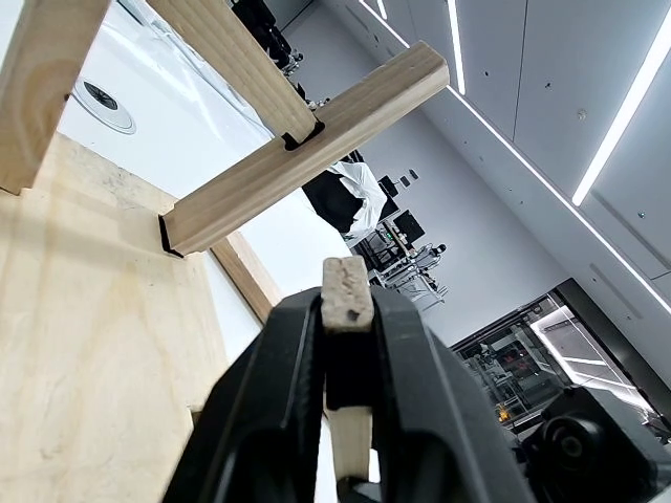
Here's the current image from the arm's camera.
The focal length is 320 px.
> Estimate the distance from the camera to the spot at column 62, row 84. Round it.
5 in
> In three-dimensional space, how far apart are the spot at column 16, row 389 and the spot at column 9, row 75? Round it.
4 in
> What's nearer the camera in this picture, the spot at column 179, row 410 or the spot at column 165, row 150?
the spot at column 179, row 410
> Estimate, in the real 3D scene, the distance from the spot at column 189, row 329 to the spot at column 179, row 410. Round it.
2 in
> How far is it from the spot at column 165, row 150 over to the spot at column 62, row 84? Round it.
9 in
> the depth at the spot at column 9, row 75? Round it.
4 in
